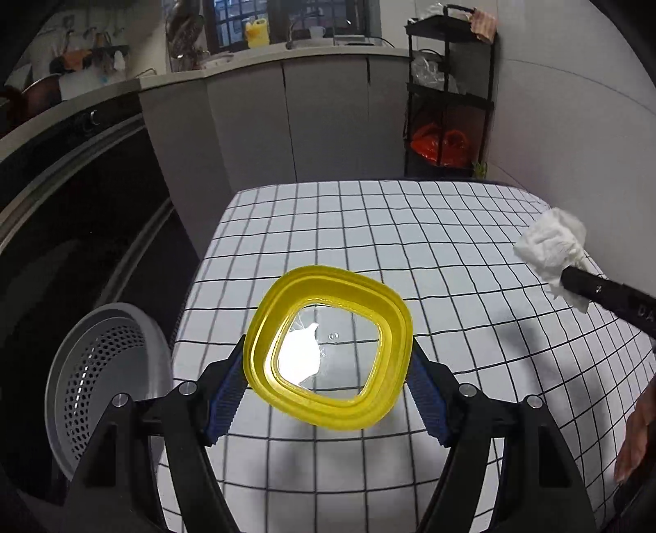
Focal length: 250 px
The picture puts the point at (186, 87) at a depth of 63.6 centimeters.
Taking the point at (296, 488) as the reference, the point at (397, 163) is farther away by 96.5 centimeters.
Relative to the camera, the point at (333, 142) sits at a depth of 103.6 centimeters.
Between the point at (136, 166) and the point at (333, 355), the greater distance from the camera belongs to the point at (136, 166).
